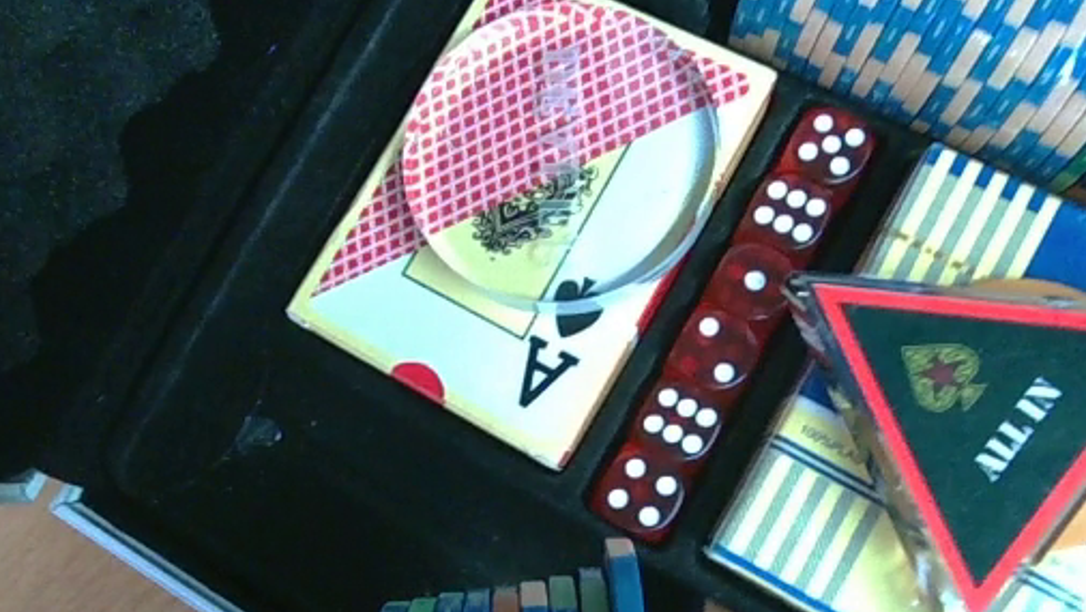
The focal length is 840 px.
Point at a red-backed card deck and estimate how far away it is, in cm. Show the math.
Position in the image: (451, 226)
Edges: (423, 392), (639, 16)
Apparent size = √((639 - 423)² + (392 - 16)²) = 434 px
Physical size ≈ 8.6 cm
Distance from the camera = focal length × physical size / apparent size = 840 × 8.6 / 434 = 16.6 cm
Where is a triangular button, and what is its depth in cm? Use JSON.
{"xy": [1001, 402], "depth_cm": 13.8}
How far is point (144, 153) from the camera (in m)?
0.165
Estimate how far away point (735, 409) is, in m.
0.168
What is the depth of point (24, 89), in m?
0.134
